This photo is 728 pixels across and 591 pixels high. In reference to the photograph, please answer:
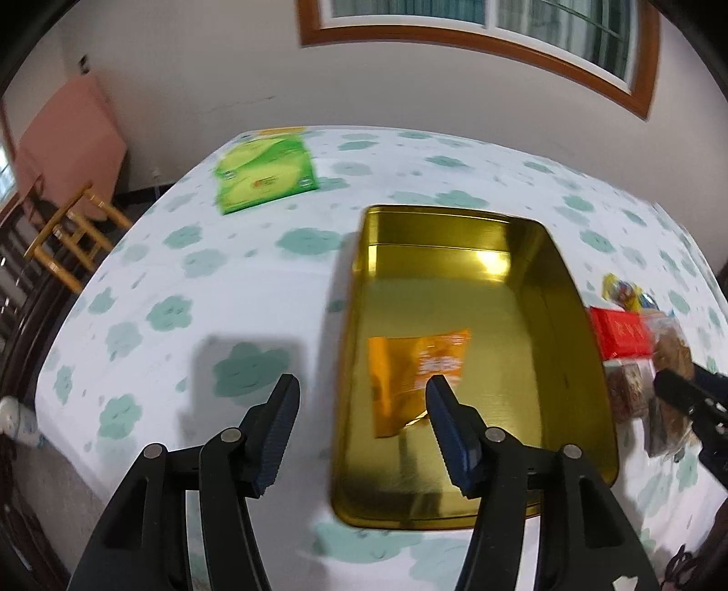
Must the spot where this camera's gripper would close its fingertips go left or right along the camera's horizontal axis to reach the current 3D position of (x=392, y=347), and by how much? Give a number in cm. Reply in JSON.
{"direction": "right", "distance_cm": 2.1}

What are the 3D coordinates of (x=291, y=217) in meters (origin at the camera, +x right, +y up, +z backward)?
(-0.082, 0.107, -0.309)

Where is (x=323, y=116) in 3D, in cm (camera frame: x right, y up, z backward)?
(-17.4, 85.9, -102.9)

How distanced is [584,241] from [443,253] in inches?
8.72

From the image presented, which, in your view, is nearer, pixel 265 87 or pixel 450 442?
pixel 450 442

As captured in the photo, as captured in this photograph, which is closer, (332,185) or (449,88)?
(332,185)

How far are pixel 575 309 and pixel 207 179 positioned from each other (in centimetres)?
54.8

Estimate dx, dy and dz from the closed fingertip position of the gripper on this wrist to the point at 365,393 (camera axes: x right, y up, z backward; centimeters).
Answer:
(0.2, -2.3, -5.6)

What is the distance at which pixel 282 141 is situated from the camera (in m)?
0.303

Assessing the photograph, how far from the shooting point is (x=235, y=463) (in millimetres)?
65

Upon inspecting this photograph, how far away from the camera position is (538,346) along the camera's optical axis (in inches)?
7.91

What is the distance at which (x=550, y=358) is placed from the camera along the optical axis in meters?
0.194

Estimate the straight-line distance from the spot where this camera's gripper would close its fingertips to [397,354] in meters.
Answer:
0.058

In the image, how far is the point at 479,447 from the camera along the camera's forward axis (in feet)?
0.231

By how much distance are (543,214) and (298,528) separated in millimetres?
430

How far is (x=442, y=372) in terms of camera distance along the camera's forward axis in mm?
158

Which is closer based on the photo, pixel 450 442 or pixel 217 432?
pixel 450 442

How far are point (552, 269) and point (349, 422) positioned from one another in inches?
8.32

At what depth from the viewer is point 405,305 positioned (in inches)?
9.05

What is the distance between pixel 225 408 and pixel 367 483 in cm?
11.6

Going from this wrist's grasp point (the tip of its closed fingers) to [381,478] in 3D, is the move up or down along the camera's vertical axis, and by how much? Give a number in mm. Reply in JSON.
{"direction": "down", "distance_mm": 72}

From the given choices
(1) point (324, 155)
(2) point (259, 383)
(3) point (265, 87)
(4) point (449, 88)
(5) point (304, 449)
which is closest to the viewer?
(5) point (304, 449)

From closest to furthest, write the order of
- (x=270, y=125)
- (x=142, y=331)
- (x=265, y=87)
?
(x=142, y=331), (x=265, y=87), (x=270, y=125)

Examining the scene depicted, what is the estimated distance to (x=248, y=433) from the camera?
2.97 inches

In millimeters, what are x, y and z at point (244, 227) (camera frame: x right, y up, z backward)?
(-142, 98, -306)

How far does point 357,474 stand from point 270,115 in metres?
1.438

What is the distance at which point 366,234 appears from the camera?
0.758 ft
